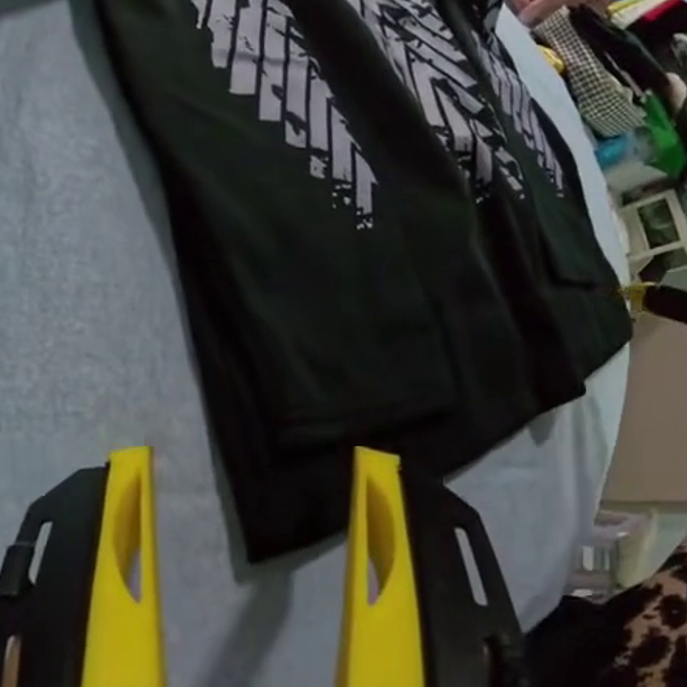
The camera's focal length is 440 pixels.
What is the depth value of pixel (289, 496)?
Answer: Roughly 181 mm
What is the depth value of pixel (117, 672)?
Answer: Roughly 49 mm
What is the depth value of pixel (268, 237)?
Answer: Roughly 212 mm
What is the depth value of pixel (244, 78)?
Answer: Roughly 233 mm
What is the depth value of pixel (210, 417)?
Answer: Roughly 172 mm
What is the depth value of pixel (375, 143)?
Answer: Roughly 282 mm
